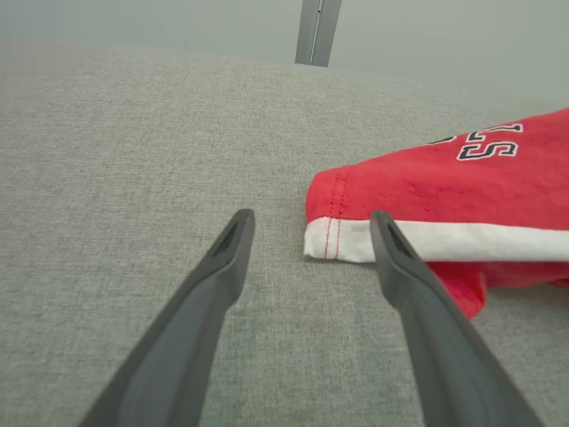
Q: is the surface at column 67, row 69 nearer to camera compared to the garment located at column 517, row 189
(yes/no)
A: no
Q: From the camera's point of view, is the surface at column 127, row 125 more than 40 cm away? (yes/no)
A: no
